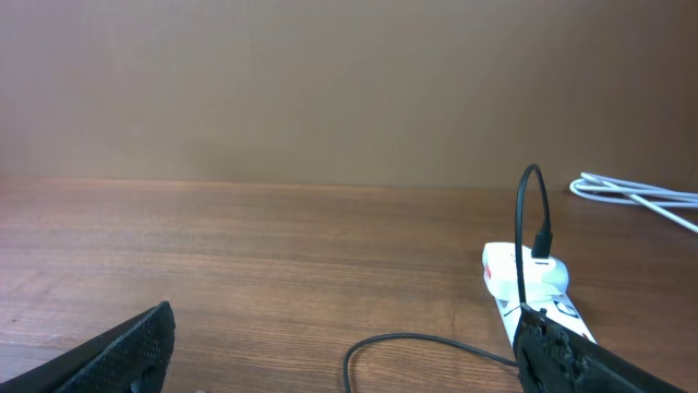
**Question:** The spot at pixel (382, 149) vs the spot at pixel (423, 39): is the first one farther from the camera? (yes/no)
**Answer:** yes

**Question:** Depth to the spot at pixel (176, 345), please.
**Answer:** ~32.1 cm

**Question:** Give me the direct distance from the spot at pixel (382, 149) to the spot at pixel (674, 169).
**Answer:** ~47.6 cm

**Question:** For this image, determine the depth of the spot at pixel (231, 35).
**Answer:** ~55.7 cm

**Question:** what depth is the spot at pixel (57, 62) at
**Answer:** ~60.7 cm

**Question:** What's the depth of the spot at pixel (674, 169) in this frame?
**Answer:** ~57.0 cm

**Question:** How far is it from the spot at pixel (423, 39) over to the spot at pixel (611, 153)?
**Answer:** ~35.8 cm

